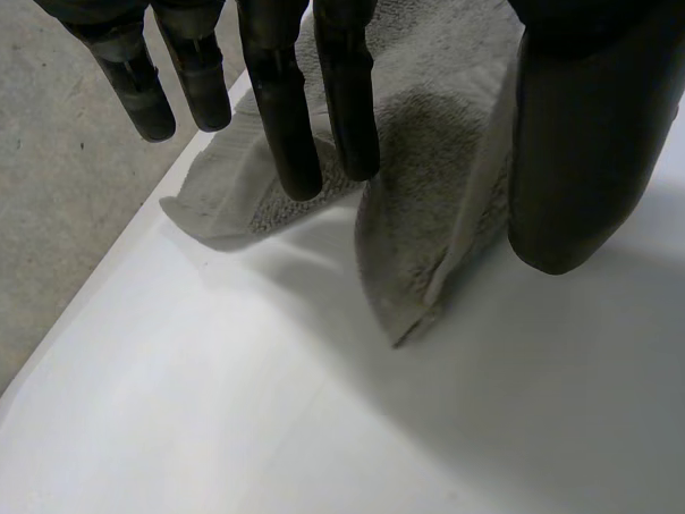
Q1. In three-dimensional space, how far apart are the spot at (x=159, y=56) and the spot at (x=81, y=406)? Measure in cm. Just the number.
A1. 46

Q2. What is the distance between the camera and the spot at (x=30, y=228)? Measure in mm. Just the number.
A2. 553

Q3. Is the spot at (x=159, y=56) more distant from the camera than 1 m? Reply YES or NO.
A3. NO.

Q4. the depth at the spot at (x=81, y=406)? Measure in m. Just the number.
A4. 0.33

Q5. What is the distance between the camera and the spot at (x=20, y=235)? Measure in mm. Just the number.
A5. 549

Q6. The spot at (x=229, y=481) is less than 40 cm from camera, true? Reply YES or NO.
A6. YES.

